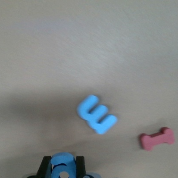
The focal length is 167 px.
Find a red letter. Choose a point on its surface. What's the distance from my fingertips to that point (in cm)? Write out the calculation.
Where the fingertips would meet: pixel (63, 164), depth ~ 16.4 cm
Red letter: pixel (156, 138), depth ~ 16.9 cm
Ahead = object depth - fingertip depth = 16.9 - 16.4 = 0.5 cm
Right of the fingertips ~ 9.4 cm
Down from the fingertips ~ -2.5 cm
Straight-line distance = sqrt(ahead**2 + right**2 + down**2) = sqrt(0.5**2 + 9.4**2 + (-2.5)**2) = 9.7 cm
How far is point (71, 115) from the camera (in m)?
0.168
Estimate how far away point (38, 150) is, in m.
0.173
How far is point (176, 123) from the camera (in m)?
0.172
